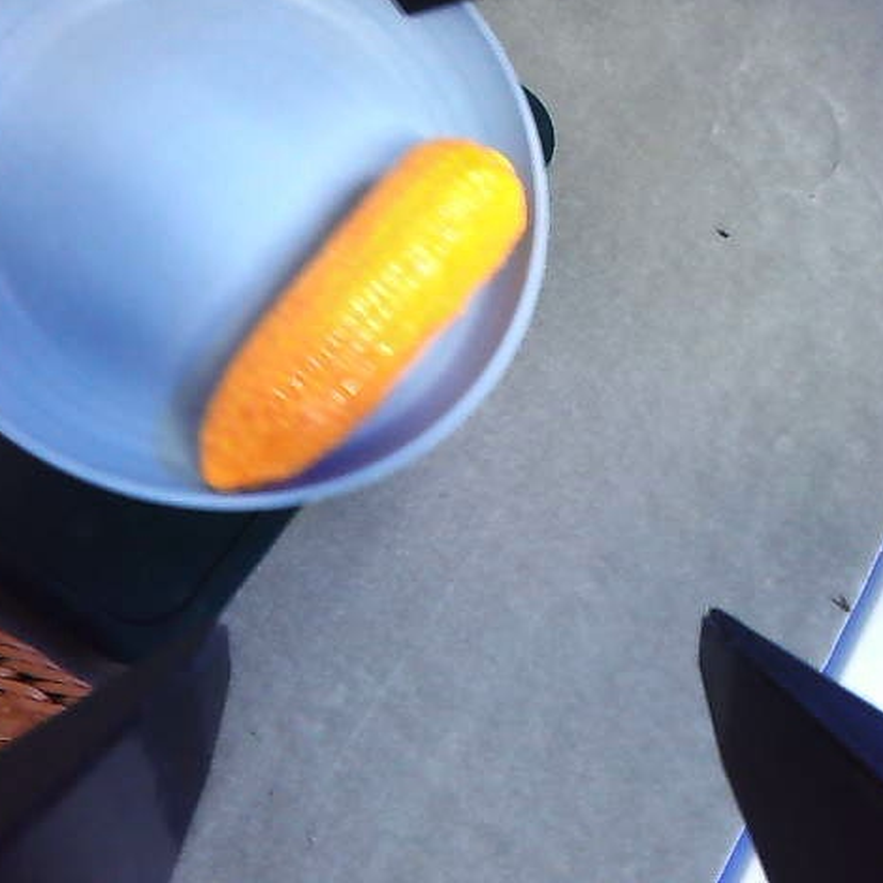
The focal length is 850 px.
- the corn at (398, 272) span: 0.138 m
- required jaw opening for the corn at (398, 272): 0.045 m
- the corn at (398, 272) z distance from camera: 0.259 m
